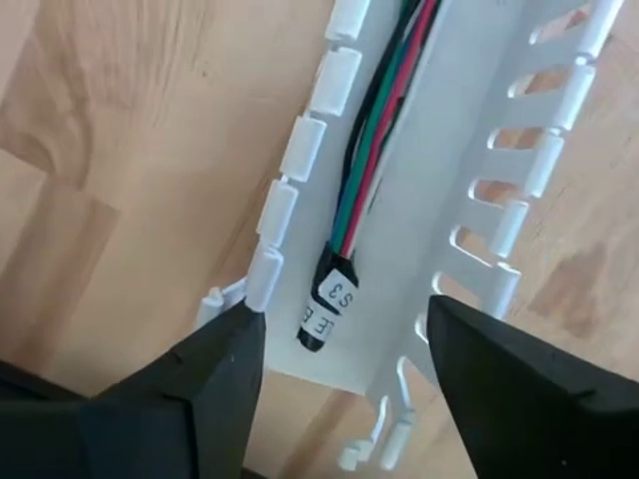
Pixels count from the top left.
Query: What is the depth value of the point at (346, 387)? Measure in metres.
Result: The depth is 0.16 metres.
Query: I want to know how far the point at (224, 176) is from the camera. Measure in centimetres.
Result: Approximately 14 centimetres.
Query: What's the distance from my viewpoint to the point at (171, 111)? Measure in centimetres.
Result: Approximately 13 centimetres.
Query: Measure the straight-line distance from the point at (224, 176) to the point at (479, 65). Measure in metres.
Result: ~0.09 metres
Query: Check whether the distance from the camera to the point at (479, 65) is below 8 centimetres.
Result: No
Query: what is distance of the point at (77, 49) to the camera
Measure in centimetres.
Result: 13 centimetres from the camera.
